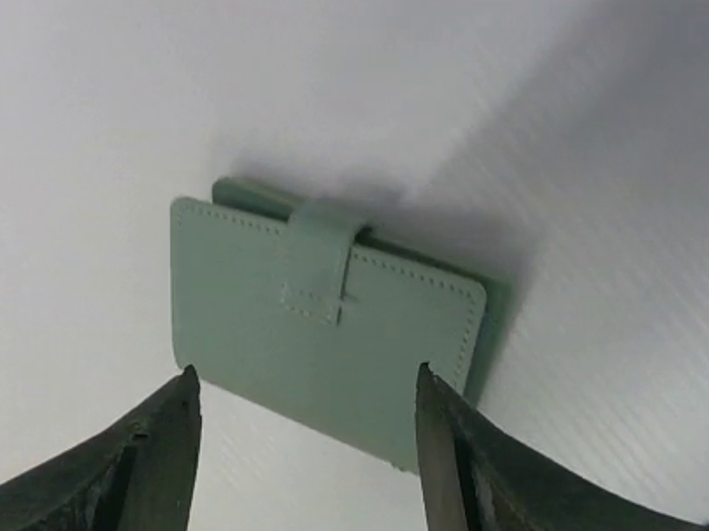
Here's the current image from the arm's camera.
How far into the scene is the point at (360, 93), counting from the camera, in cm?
21.2 centimetres.
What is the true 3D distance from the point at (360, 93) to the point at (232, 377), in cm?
10.7 centimetres.
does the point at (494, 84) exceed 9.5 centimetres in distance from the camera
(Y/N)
Y.
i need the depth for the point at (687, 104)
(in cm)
17.9 centimetres.
